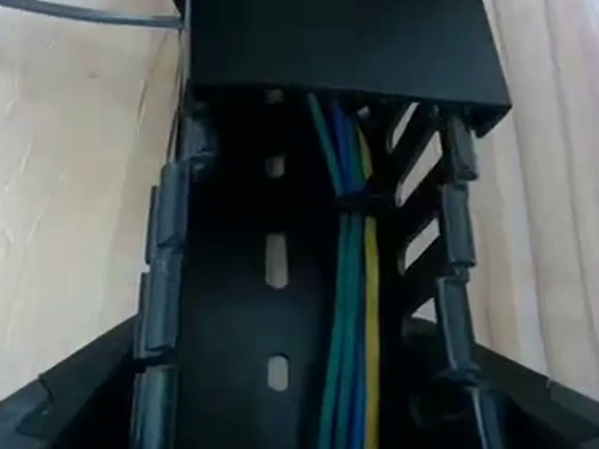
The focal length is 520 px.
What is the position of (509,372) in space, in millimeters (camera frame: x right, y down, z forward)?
(31, 22, 81)

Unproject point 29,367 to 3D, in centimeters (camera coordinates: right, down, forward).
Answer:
(-5.9, 3.1, 10.5)

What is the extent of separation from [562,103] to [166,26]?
116mm

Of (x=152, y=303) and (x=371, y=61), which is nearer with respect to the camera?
(x=152, y=303)

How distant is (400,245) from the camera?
0.11 metres

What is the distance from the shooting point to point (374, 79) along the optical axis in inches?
3.78

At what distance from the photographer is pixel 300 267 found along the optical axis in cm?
10.7

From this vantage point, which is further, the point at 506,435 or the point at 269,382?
the point at 269,382

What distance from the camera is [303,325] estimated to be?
10.4cm

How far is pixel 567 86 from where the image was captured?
0.16 metres

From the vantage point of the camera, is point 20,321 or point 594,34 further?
point 594,34

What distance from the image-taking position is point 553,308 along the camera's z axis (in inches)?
5.22

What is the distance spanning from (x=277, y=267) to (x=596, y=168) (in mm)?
99

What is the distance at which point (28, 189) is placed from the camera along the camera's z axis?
123 mm

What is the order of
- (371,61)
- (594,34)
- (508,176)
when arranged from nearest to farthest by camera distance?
(371,61) → (508,176) → (594,34)

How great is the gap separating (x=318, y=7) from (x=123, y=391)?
7.7 centimetres

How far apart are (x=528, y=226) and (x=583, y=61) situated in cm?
6.2

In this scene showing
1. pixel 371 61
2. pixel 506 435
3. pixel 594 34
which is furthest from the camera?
pixel 594 34

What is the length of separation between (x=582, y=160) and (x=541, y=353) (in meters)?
0.06

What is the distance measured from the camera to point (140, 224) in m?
0.12

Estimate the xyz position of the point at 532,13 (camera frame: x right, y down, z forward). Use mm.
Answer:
(71, -66, 175)

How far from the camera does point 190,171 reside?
0.09 m
